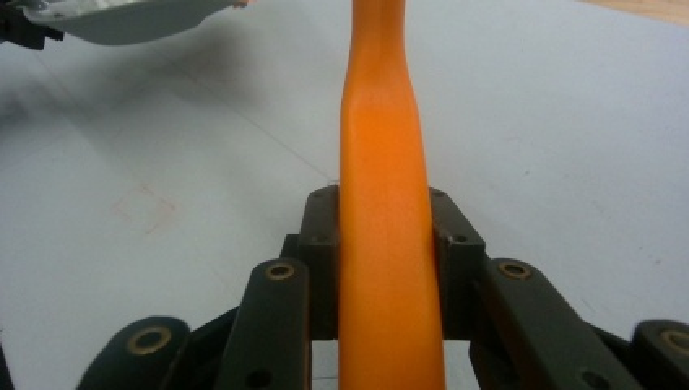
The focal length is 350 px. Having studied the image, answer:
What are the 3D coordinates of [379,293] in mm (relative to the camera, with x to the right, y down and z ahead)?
(8, 21, 76)

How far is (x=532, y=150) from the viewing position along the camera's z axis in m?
0.231

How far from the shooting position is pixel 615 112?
9.52 inches

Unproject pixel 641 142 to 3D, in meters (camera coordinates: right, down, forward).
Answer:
(0.190, -0.034, 0.225)

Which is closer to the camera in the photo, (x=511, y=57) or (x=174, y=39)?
(x=511, y=57)

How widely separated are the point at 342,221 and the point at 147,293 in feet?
0.556

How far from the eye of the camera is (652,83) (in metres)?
0.254

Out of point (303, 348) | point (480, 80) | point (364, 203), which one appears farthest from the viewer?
point (480, 80)

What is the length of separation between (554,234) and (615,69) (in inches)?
6.55

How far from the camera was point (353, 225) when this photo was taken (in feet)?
0.276

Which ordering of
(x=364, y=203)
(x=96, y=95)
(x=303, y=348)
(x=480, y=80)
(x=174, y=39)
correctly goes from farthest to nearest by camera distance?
(x=174, y=39) > (x=96, y=95) > (x=480, y=80) > (x=364, y=203) > (x=303, y=348)

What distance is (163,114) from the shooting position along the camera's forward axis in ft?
0.986

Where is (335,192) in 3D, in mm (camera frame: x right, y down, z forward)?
(-3, -1, 107)

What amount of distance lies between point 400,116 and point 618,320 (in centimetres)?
15.5

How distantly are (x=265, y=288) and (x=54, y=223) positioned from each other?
0.256m

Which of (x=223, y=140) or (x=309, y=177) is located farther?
(x=223, y=140)

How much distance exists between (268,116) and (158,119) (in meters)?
0.098

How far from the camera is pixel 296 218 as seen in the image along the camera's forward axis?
0.221 m

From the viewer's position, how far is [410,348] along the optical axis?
0.071 meters

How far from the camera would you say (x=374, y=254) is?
3.16 inches

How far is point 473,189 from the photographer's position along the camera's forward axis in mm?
219

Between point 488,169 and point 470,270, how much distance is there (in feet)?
0.550

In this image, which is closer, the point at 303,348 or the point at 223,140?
the point at 303,348
